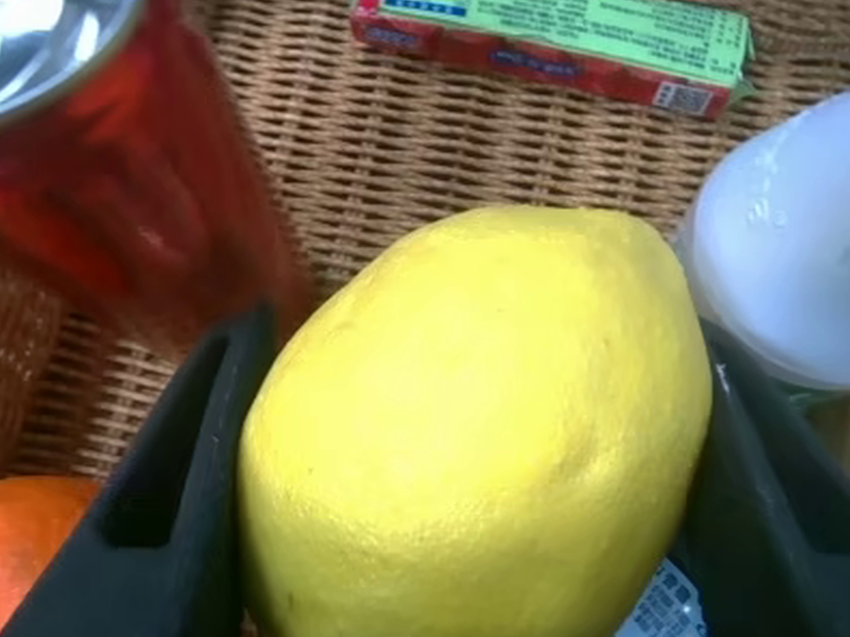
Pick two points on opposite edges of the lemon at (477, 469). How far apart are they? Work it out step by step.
Physical size: about 6.0 cm
Edges: (239, 469), (693, 469)
Size in the image = 693 - 239 = 454 px
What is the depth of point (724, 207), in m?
0.123
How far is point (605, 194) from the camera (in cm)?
23.6
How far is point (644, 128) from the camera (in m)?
0.238
